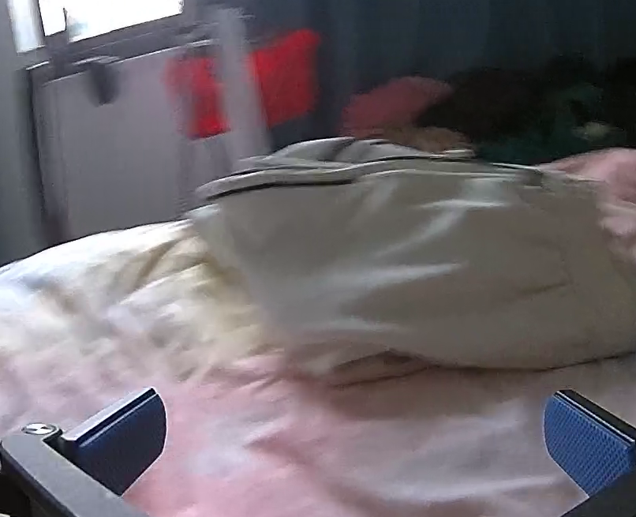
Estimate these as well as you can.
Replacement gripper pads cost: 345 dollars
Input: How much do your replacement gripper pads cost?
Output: 345 dollars
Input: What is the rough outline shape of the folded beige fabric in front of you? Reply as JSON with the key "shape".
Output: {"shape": "roughly rectangular"}
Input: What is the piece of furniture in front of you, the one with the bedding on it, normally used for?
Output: Sleeping or resting on
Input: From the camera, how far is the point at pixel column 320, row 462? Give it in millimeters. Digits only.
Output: 328
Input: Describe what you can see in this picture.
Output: A folded beige or cream piece of fabric, which looks like clothing, lies on pale pink and cream bedding between two blue gripper fingertips, with a red item and a bright window in the background.
